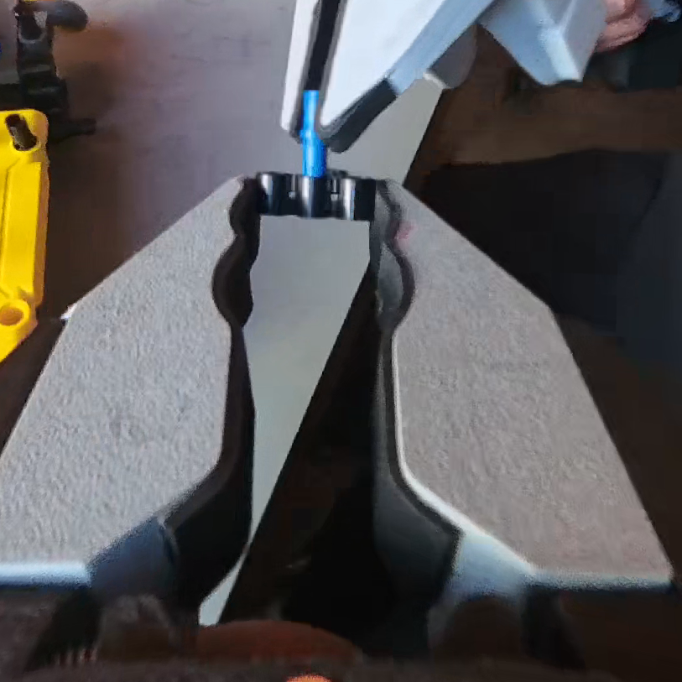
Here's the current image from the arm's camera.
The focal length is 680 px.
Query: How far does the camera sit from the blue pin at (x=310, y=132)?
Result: 12.4 centimetres
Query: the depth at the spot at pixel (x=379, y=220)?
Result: 11.8 centimetres
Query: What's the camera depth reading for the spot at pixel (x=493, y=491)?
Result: 7.4 centimetres
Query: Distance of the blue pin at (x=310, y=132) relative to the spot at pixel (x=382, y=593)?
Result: 10.0 centimetres
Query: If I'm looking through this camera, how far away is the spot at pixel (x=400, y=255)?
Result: 10.6 centimetres
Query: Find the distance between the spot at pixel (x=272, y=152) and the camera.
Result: 19.8 centimetres
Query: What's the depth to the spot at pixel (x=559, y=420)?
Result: 8.2 centimetres
